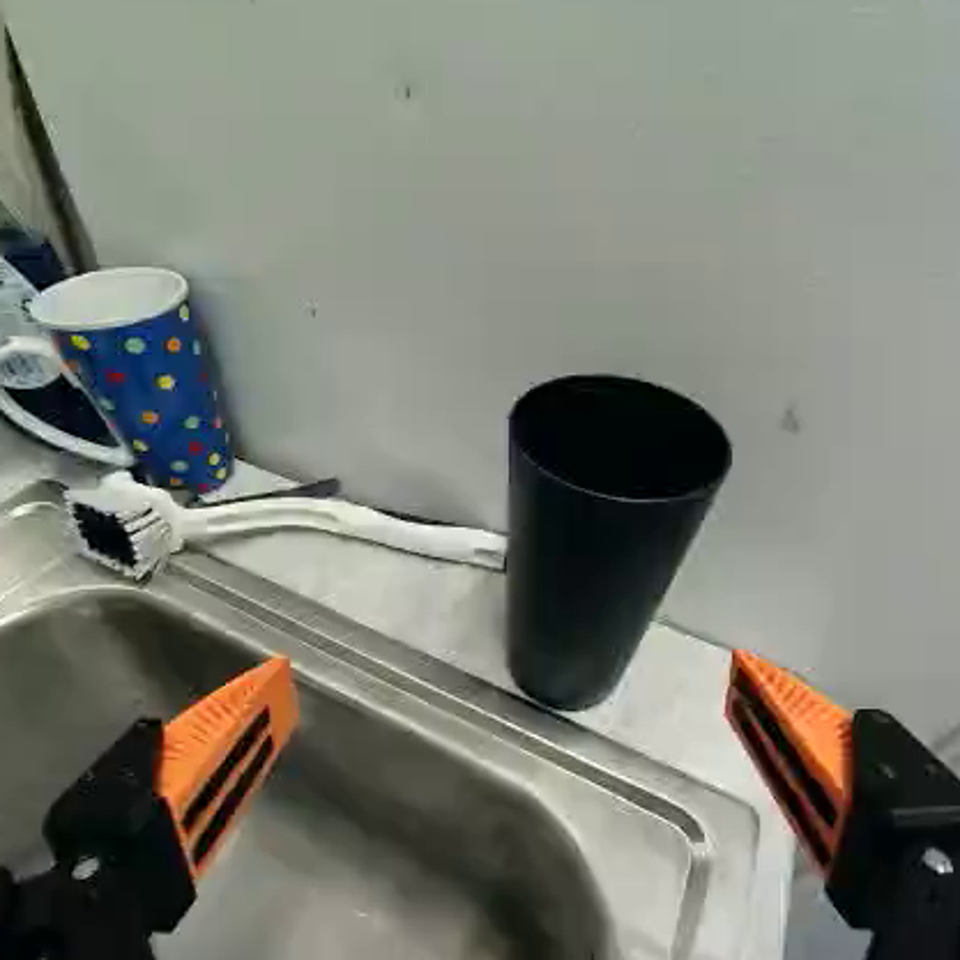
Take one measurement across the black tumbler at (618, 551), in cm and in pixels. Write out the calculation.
Physical size ≈ 15.9 cm
Edge pixels: (616, 683), (621, 379)
Size in pixels = √((621 - 616)² + (683 - 379)²) = 304 px
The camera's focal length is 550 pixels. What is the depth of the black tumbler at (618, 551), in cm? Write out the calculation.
Depth = focal length · physical size / size in pixels = 550 · 15.9 / 304 = 28.8 cm
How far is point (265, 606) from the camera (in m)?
0.359
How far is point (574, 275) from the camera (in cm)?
25.2
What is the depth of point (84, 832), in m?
0.103
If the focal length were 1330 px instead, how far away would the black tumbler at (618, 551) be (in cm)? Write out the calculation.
Depth = focal length · physical size / size in pixels = 1330 · 15.9 / 304 = 69.6 cm
